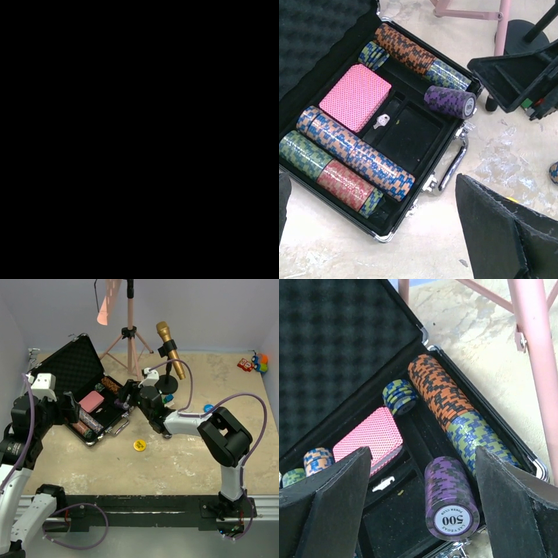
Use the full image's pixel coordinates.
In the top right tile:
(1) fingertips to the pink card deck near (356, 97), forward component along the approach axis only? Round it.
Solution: about 9 in
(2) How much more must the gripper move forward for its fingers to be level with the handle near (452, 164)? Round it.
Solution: about 7 in
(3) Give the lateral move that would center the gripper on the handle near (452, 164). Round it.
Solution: right 4 in
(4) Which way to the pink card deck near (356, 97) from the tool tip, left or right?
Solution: left
